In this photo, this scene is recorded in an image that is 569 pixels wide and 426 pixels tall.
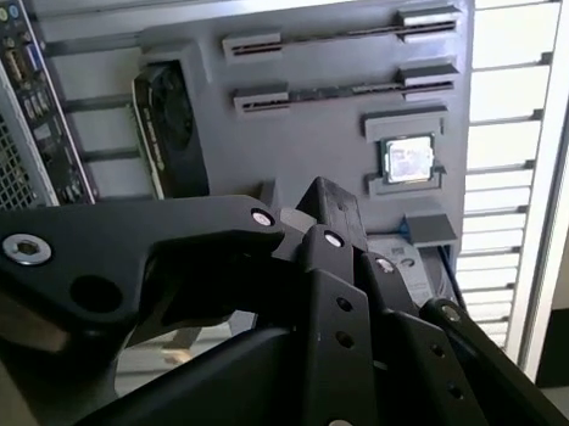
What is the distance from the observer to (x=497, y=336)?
445 millimetres

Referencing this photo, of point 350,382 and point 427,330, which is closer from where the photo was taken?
point 350,382

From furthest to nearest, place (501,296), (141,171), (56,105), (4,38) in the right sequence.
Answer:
(501,296)
(141,171)
(56,105)
(4,38)

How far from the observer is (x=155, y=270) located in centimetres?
8.8

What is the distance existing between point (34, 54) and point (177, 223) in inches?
10.83

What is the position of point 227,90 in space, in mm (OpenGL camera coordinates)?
(-38, 83, -329)

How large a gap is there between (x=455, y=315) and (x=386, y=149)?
23.5 cm

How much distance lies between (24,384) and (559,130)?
1.224ft

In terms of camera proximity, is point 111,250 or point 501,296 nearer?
point 111,250

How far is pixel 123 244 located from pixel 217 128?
27.0 cm

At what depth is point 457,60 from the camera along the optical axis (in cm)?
31.3

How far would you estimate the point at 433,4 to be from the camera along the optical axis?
0.976 feet

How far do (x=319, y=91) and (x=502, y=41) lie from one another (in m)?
0.125

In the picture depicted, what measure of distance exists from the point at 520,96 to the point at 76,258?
335 mm

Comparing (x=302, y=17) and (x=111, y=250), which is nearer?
(x=111, y=250)

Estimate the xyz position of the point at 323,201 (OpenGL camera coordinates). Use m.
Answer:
(0.012, 0.004, -0.148)

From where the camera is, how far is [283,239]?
0.384 ft

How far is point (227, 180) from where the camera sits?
1.194 ft

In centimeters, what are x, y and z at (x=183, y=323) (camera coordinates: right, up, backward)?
(-2.1, -2.3, -9.9)

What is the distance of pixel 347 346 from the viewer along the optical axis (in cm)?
8.4

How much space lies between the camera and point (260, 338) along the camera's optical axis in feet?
0.272

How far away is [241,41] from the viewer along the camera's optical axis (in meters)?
0.292

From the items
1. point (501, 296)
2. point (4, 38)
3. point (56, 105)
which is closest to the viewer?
point (4, 38)
